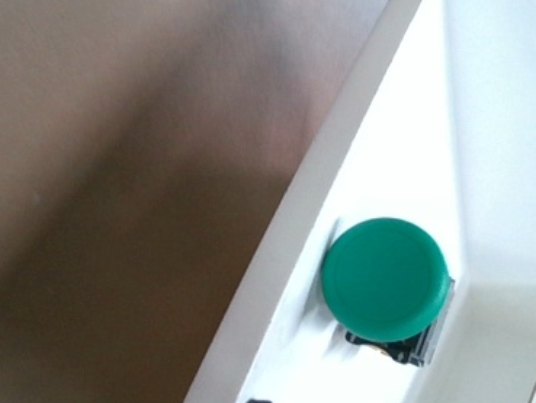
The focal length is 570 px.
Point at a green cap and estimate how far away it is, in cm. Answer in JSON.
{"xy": [384, 272], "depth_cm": 18.4}
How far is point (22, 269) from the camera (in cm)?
18.0
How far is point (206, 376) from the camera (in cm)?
13.5
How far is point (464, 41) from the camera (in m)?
0.232
